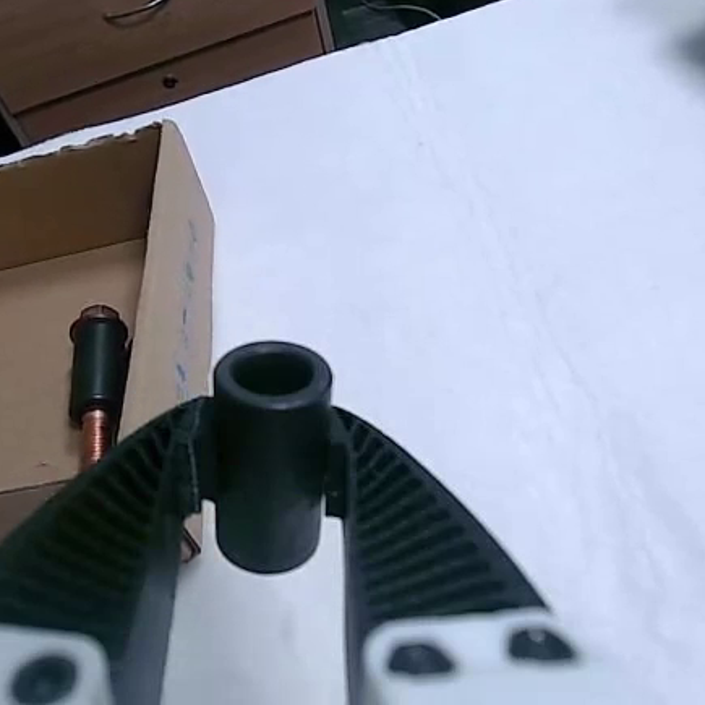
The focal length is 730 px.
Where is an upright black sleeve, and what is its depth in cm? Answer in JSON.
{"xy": [274, 464], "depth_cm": 12.0}
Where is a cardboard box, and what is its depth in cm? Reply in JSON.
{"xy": [174, 268], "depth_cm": 23.1}
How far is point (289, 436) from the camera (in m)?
0.117
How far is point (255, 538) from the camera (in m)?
0.131
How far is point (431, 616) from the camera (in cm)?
8.1
